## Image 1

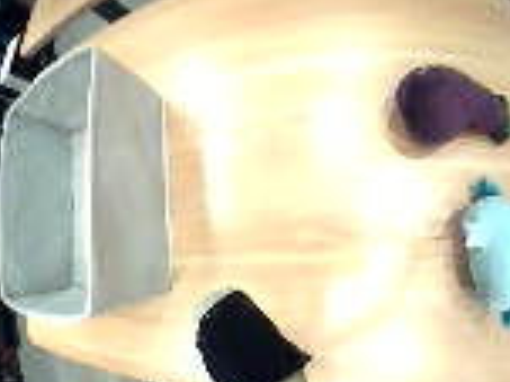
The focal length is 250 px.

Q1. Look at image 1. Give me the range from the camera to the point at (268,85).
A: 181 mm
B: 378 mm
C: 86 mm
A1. B

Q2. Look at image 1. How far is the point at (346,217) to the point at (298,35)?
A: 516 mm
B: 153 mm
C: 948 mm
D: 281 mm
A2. D

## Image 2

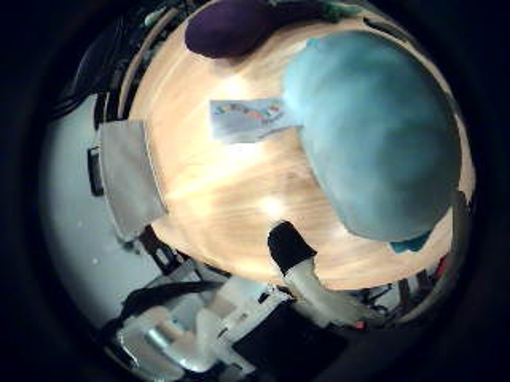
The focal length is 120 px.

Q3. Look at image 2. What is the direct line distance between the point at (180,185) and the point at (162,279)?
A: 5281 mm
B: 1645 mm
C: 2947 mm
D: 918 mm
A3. C

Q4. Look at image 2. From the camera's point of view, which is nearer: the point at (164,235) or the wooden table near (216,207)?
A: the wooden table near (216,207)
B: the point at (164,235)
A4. A

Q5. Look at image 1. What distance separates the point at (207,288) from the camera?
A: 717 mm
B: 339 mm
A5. B

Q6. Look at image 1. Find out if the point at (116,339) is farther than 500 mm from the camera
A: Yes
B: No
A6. B

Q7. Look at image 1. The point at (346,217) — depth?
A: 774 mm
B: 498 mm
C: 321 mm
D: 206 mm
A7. C

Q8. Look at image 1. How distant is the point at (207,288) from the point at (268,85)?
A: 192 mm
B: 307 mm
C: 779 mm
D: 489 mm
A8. B

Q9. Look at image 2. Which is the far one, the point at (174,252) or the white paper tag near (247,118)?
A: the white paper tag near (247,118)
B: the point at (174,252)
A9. B

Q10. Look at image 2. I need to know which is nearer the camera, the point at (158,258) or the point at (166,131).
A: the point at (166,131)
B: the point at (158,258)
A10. A

